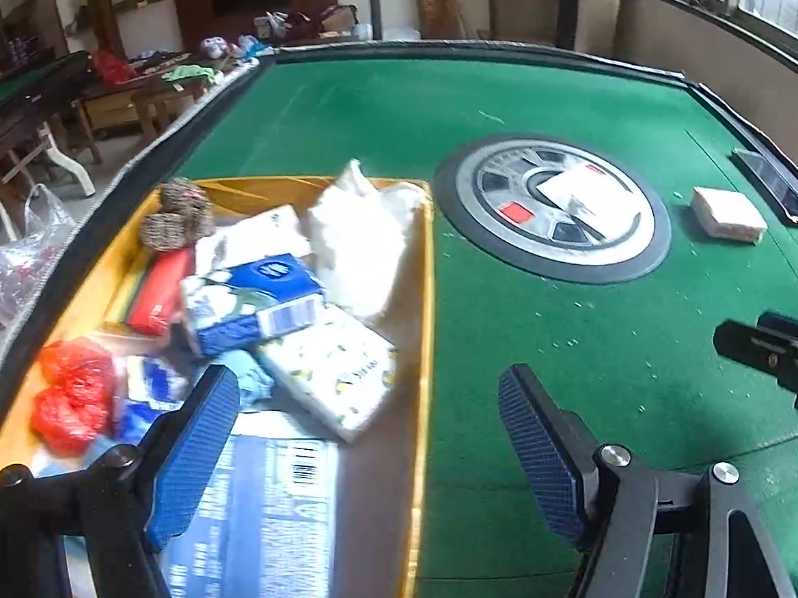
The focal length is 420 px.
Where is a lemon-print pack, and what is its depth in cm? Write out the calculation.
Position in the image: (331, 367)
Opposite edges: (298, 403), (364, 325)
Size in pixels = √((364 − 298)² + (403 − 325)²) = 102 px
True size ≈ 5.3 cm
Depth = focal length × true size / size in pixels = 420 × 5.3 / 102 = 21.8 cm
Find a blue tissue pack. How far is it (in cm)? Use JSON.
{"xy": [251, 299], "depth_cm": 20.1}
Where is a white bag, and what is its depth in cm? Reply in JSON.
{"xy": [361, 236], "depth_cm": 25.3}
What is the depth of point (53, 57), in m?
2.163
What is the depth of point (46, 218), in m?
0.643
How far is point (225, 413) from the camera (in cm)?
10.0
